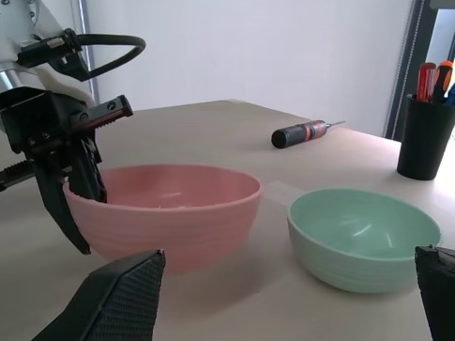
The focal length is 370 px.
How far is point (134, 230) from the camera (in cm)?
23.4
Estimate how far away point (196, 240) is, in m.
0.248
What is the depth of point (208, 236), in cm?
25.1
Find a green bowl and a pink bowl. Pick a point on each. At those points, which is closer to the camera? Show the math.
Green bowl: at (356, 239), depth ≈ 37.3 cm
Pink bowl: at (191, 212), depth ≈ 23.6 cm
Compare the depths: 23.6 < 37.3
Answer: pink bowl
